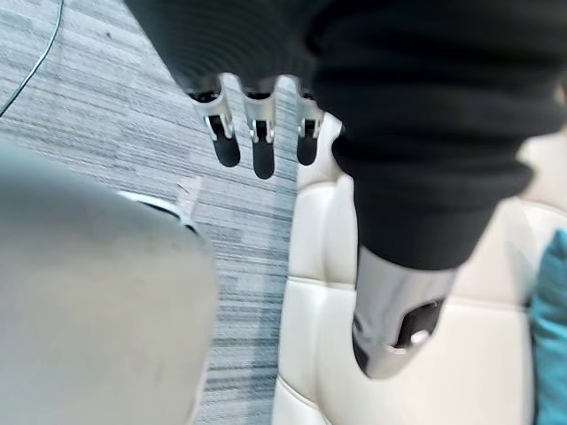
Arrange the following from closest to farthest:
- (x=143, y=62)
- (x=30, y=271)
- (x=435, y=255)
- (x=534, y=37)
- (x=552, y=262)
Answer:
(x=534, y=37) → (x=435, y=255) → (x=30, y=271) → (x=552, y=262) → (x=143, y=62)

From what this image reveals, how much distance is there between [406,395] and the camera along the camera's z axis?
1.005 ft

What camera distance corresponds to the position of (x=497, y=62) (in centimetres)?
4.2

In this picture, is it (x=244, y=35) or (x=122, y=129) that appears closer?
(x=244, y=35)

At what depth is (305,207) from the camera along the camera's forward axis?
0.578 m

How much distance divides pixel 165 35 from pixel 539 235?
63.5 cm

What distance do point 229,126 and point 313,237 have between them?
1.292 ft

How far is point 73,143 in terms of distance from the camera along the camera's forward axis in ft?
1.840

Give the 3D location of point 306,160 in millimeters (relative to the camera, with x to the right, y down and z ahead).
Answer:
(11, -42, 193)

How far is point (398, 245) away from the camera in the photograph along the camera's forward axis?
2.47 inches

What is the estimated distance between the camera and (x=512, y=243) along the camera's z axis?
0.436 m

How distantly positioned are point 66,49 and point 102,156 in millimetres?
250

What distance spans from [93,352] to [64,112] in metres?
0.660

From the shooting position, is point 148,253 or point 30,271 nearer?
point 30,271

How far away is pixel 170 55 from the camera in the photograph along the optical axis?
0.076 meters

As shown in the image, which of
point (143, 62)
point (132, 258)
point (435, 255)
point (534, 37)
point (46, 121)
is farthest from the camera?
point (143, 62)

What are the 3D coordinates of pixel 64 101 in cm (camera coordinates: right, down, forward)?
(-47.9, -24.8, 56.5)

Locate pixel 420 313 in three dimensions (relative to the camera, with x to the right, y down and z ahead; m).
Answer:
(0.034, 0.025, 0.072)

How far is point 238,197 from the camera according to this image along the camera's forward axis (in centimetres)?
68.4

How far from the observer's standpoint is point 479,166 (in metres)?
0.051

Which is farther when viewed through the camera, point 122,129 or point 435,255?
point 122,129

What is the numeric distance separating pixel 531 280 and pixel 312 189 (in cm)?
40.6

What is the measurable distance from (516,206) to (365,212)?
0.538m
